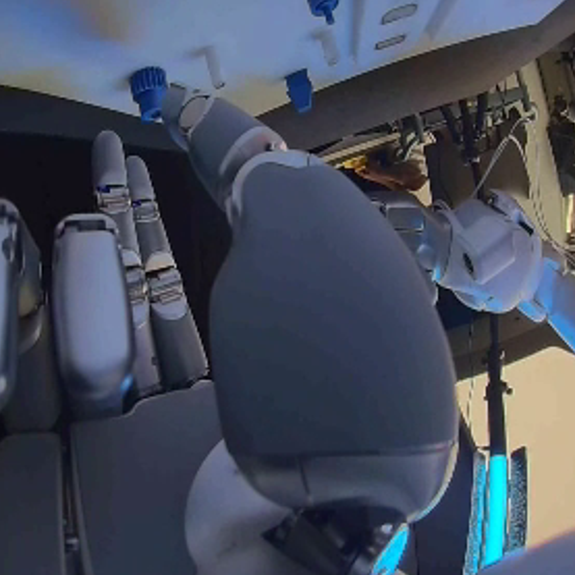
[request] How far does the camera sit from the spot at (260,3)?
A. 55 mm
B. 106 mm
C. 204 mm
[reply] B. 106 mm
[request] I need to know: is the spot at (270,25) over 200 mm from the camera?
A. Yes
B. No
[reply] B. No
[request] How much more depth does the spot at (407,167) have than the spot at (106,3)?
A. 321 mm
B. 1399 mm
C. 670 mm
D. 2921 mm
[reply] B. 1399 mm
